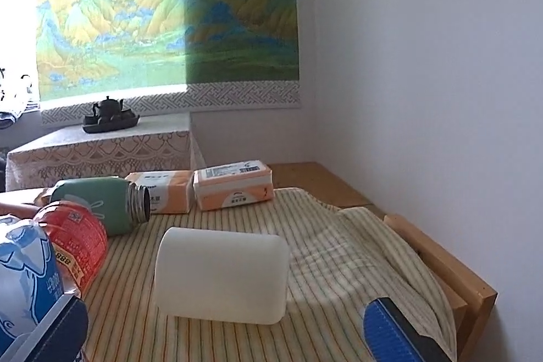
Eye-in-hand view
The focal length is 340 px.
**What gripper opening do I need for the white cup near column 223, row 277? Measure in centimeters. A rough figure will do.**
10 centimeters.

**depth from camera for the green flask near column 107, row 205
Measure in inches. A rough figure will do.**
16 inches.

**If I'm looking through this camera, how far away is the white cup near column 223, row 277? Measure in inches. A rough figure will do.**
9 inches.

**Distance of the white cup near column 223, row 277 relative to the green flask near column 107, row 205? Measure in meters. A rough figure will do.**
0.22 meters.

